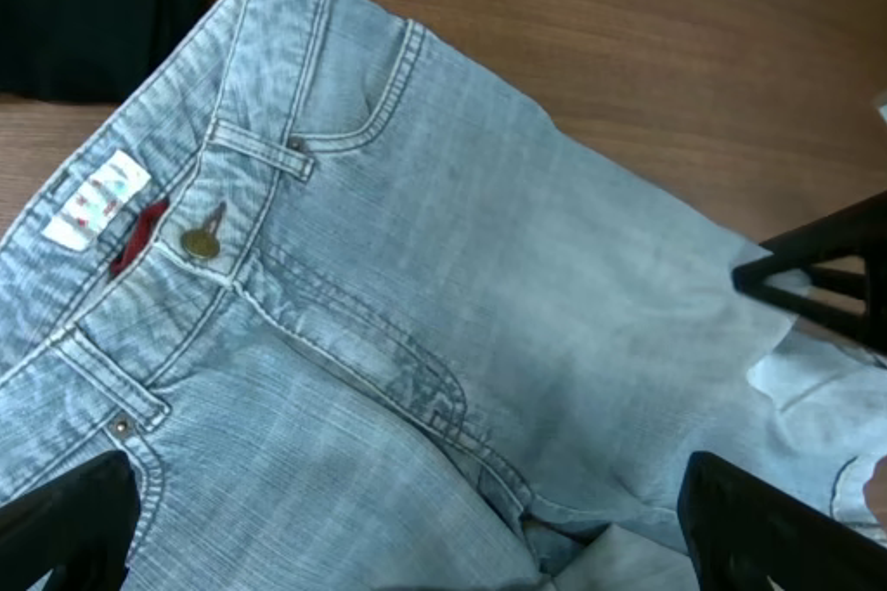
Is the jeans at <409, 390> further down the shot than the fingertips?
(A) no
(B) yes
A
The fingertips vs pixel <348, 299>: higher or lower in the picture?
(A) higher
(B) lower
B
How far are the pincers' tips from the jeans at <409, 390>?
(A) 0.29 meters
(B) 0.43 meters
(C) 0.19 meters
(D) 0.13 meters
C
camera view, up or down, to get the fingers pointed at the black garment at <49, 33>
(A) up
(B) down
A
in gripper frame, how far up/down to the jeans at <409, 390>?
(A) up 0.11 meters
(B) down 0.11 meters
B
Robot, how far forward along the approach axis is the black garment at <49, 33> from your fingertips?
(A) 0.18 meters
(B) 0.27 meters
A
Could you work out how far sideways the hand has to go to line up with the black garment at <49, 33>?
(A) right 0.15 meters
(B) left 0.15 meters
B
